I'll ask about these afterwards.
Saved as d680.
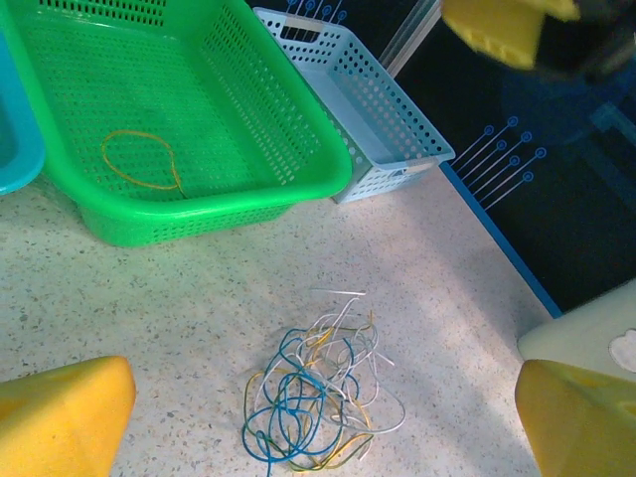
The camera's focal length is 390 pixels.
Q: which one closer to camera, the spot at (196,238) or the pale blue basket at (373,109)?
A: The spot at (196,238) is closest.
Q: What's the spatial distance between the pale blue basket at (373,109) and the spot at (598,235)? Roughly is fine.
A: approx 409 millimeters
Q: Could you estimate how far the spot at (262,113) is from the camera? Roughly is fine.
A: Close to 453 millimeters.
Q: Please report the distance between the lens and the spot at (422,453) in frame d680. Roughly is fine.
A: 351 millimeters or so.
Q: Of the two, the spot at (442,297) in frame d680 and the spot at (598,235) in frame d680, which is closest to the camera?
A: The spot at (442,297) in frame d680 is closer.
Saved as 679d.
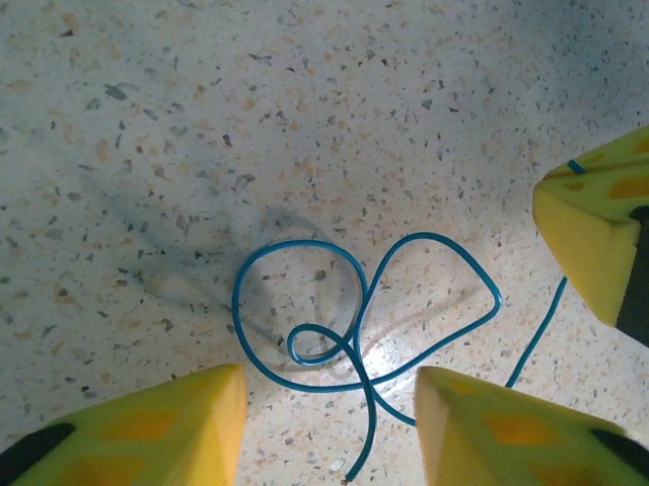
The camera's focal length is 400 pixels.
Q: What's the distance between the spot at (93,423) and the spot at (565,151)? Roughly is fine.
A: ~189 millimeters
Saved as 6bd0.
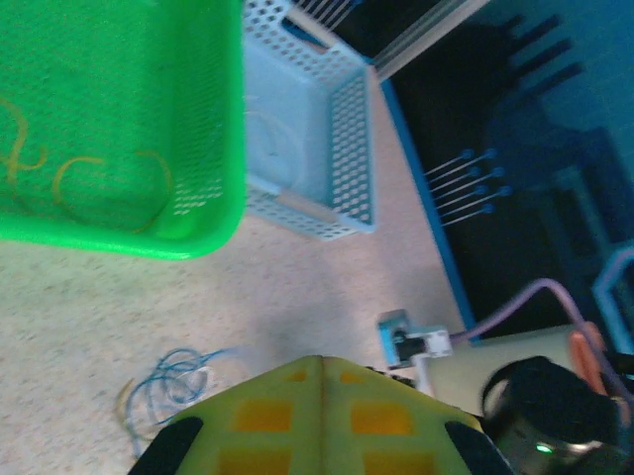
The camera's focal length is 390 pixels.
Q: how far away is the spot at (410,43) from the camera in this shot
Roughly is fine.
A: Looks like 750 millimeters.
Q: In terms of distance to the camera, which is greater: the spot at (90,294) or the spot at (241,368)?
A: The spot at (241,368) is further.
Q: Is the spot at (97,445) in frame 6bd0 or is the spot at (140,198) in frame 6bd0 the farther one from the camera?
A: It would be the spot at (140,198) in frame 6bd0.
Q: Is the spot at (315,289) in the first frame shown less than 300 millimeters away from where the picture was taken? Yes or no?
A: No.
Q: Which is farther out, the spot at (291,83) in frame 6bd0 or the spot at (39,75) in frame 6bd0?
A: It's the spot at (291,83) in frame 6bd0.
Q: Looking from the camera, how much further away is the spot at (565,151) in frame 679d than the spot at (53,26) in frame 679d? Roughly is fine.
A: Something like 76 millimeters.
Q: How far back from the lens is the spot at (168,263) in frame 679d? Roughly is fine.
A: The spot at (168,263) in frame 679d sits about 105 millimeters away.
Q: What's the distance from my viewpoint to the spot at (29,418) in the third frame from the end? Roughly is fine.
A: 64 millimeters, roughly.
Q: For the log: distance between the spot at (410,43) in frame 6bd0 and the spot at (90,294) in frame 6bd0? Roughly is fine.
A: Approximately 713 millimeters.
